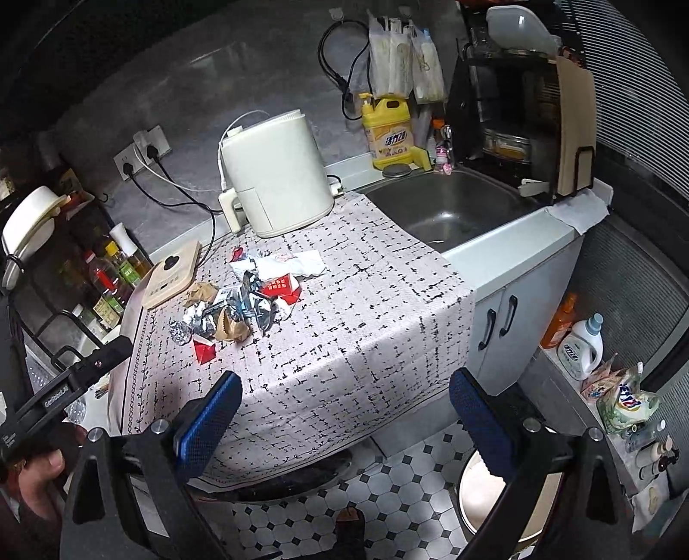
Operator: Distance from camera: which is greater, pixel column 515, row 114 or pixel column 372, row 413? Reply in plain English.
Robot: Pixel column 515, row 114 is the farther one.
Operator: The yellow detergent bottle at column 388, row 134: how much farther than pixel column 164, row 310 (mm)? Reply in plain English.
Robot: 126 millimeters.
Operator: How far does the steel sink at column 448, row 207 sit from pixel column 536, row 246 (mm)? Reply in plain English.
Robot: approx 378 millimeters
Operator: Find the depth of the steel sink at column 448, row 207. Give it in mm. Reply in plain English.
Robot: I'd say 703 millimeters.
Operator: Tell me which of pixel column 235, row 494 and pixel column 379, row 374 is more distant from the lens. Reply in plain English.
Robot: That's pixel column 235, row 494.
